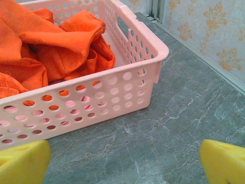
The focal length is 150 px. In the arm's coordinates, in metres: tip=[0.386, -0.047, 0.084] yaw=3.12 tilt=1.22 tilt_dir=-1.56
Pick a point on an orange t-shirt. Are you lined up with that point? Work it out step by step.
Orange t-shirt: pixel (49, 46)
Going straight down, the gripper lands at: (130, 177)
Error right in the picture: about -0.102 m
Error up in the picture: about 0.144 m
Picture right, in the arm's axes = (cos(yaw), sin(yaw)) = (cos(3.12), sin(3.12)) = (-1.000, 0.022)
Picture up, in the arm's axes = (-sin(yaw), cos(yaw)) = (-0.022, -1.000)
Move = error right * picture right + error up * picture up = -0.102 * (-1.000, 0.022) + 0.144 * (-0.022, -1.000) = (0.099, -0.146) m
New position = tip + move = (0.386, -0.047) + (0.099, -0.146) = (0.485, -0.193) m
Distance to move = sqrt(0.099^2 + (-0.146)^2) = 0.176 m
Lined up (within 0.02 m)? 0.176 >= 0.02, so no
